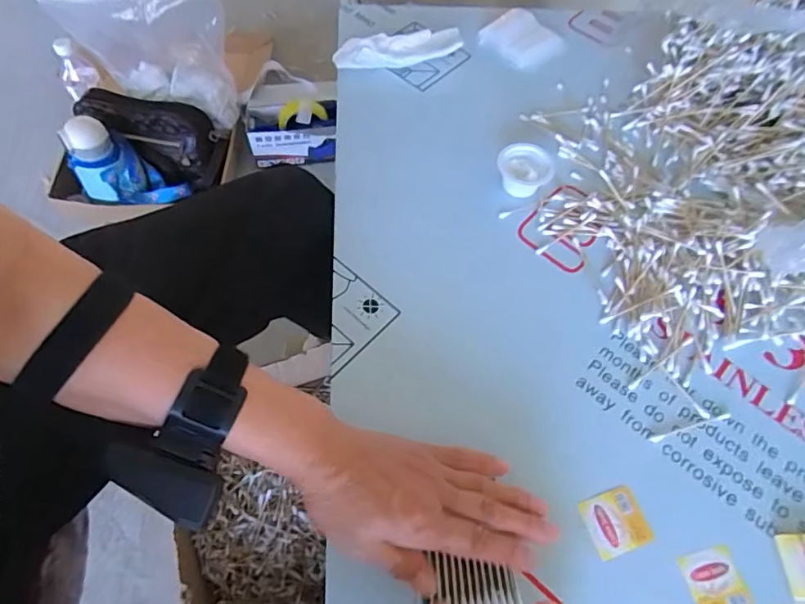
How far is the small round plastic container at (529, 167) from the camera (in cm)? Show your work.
Edge pixels: (498, 169), (555, 169)
Physical size ≈ 5.7 cm
Size in the image = 555 − 498 = 57 px
Focal length ≈ 500 px
Depth = focal length × physical size ÷ size in the image = 500 × 5.7 ÷ 57 = 50.0 cm
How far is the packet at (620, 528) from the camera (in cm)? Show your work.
Edge pixels: (601, 492), (629, 552)
Physical size ≈ 4.8 cm
Size in the image = √((629 − 601)² + (552 − 492)²) = 66 px
Depth = focal length × physical size ÷ size in the image = 500 × 4.8 ÷ 66 = 36.4 cm
